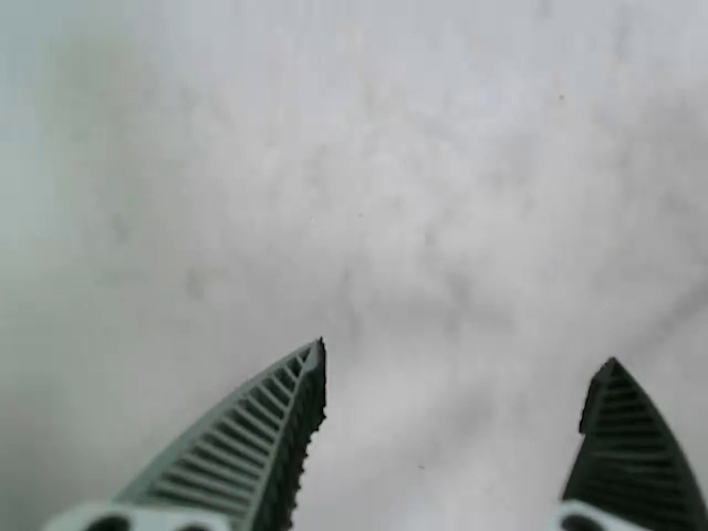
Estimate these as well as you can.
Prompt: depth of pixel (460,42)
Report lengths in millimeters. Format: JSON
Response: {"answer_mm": 156}

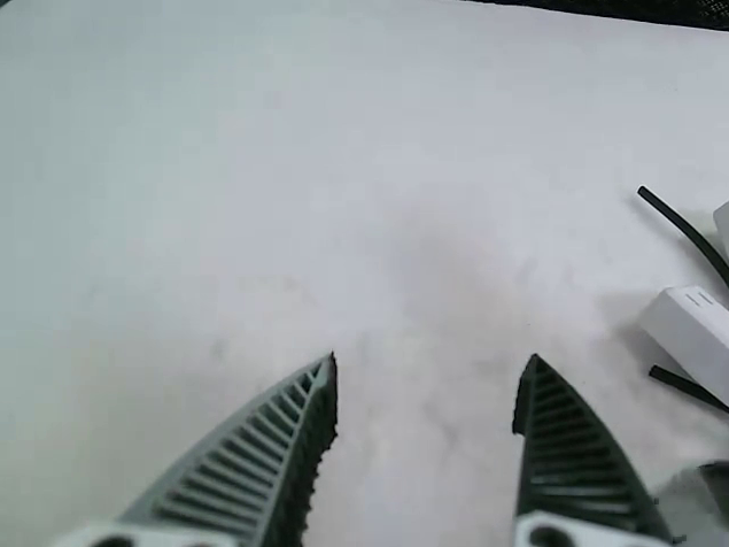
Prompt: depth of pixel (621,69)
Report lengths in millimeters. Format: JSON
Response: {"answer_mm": 359}

